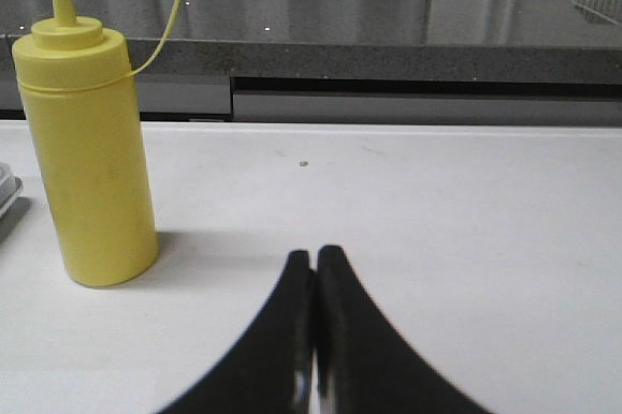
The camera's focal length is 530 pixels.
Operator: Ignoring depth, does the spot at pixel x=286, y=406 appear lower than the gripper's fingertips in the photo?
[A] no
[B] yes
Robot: [B]
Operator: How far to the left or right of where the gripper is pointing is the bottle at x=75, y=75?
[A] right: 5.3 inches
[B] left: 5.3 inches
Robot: [B]
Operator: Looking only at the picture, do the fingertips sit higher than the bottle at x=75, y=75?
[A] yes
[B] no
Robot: [B]
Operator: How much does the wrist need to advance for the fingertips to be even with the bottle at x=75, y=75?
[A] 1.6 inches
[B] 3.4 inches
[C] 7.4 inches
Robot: [C]
